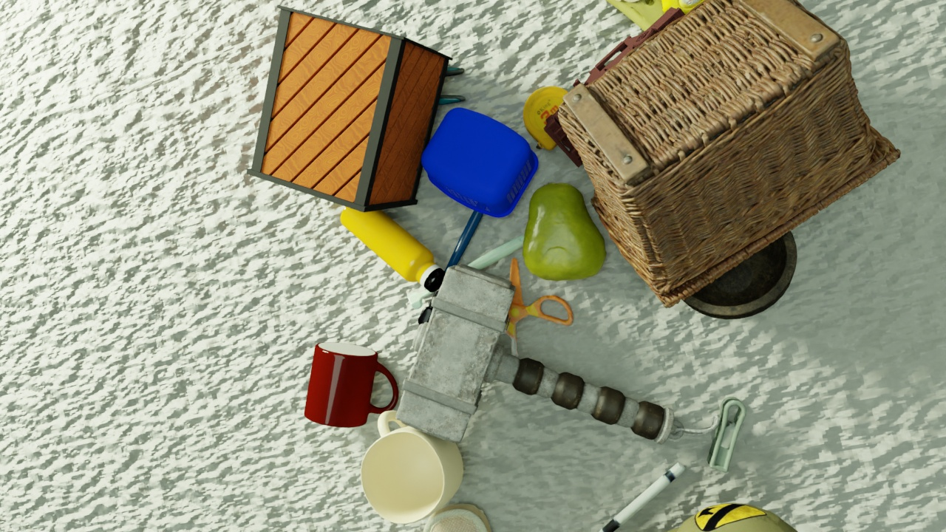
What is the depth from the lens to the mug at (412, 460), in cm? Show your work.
Opposite edges: (366, 450), (452, 497)
Physical size parallel to the image plane ≈ 10.9 cm
Apparent size = √((452 - 366)² + (497 - 450)²) = 98 px
Focal length ≈ 680 px
Distance = focal length · physical size / apparent size = 680 · 10.9 / 98 = 75.6 cm
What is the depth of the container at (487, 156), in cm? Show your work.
Opposite edges: (432, 135), (525, 190)
Physical size parallel to the image plane ≈ 11.9 cm
Apparent size = √((525 - 432)² + (190 - 135)²) = 108 px
Distance = focal length · physical size / apparent size = 680 · 11.9 / 108 = 74.9 cm
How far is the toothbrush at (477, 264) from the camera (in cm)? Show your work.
Opposite edges: (408, 302), (523, 243)
Physical size parallel to the image plane ≈ 14.6 cm
Apparent size = √((523 - 408)² + (302 - 243)²) = 129 px
Distance = focal length · physical size / apparent size = 680 · 14.6 / 129 = 77.0 cm
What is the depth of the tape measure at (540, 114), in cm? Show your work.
Opposite edges: (554, 86), (540, 147)
Physical size parallel to the image plane ≈ 6.9 cm
Apparent size = √((554 - 540)² + (147 - 86)²) = 63 px
Distance = focal length · physical size / apparent size = 680 · 6.9 / 63 = 74.5 cm
